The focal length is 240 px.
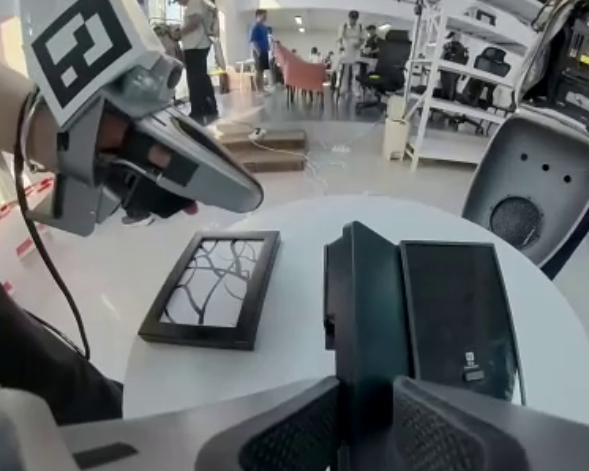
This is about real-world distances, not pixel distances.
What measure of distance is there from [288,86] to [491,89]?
268.9cm

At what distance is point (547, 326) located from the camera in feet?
0.53

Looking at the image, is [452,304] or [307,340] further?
[307,340]

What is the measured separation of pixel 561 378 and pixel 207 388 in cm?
34.4

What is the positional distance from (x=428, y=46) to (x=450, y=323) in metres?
3.09

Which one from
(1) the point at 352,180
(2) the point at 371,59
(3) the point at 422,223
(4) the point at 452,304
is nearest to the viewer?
(4) the point at 452,304

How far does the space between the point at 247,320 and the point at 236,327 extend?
0.041 feet

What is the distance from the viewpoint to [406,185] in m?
1.91

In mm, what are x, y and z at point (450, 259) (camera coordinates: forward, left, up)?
(127, -96, -14)

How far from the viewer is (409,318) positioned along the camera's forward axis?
113 mm

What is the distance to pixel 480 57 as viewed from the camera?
1.86 meters

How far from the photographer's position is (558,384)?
4.34 inches

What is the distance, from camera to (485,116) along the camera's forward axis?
5.777ft

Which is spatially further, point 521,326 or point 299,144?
point 299,144

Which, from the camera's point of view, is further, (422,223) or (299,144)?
(299,144)

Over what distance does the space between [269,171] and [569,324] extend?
234.6 centimetres

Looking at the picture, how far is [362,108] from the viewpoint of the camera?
3.14 meters

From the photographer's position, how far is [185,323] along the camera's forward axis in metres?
0.23

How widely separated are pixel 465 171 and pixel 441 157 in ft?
1.39

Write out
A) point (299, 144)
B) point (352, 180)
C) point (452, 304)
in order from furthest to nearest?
point (299, 144), point (352, 180), point (452, 304)

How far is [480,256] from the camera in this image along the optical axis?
0.12 meters

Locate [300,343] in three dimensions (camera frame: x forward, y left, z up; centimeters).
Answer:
(20.7, -0.2, -9.8)

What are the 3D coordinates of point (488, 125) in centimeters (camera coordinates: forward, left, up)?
(279.3, -286.1, 185.9)
